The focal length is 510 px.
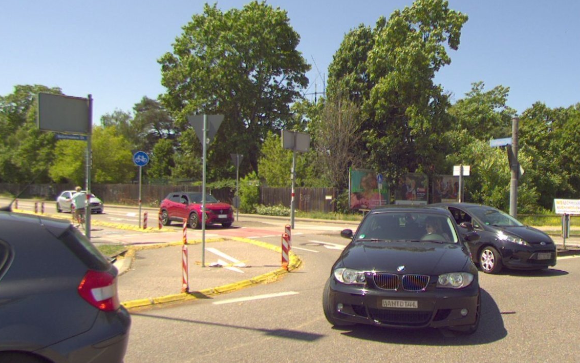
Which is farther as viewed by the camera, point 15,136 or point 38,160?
point 15,136

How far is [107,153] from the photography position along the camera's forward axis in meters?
59.0

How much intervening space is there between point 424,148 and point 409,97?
3.58 metres

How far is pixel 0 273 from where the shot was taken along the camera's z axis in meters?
3.12

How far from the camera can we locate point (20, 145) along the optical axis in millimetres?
63915

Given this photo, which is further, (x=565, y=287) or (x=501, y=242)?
(x=501, y=242)

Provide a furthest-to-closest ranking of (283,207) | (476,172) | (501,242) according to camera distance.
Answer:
(476,172) → (283,207) → (501,242)

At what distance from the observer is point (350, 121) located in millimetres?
34727

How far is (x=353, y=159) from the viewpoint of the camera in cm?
3441

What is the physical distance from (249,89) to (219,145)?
6.65 meters

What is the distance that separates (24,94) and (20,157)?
13.8 metres

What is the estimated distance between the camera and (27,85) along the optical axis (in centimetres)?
7528

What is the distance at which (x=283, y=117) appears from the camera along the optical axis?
52.5 metres

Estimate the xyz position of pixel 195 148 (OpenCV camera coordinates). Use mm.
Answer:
(-9900, -3360, 55659)

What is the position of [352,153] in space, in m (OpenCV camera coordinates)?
(4.68, -2.00, 37.35)

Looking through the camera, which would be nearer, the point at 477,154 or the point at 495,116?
the point at 477,154

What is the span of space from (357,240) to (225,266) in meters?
5.13

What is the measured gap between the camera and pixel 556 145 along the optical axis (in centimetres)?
6314

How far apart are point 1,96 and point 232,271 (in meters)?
75.3

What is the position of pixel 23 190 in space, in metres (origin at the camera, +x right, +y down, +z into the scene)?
(-36.18, 1.25, 74.36)

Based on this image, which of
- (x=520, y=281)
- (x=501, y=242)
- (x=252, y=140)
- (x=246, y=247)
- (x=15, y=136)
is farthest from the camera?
(x=15, y=136)

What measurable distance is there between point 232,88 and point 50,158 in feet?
83.3

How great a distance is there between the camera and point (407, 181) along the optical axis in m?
37.4
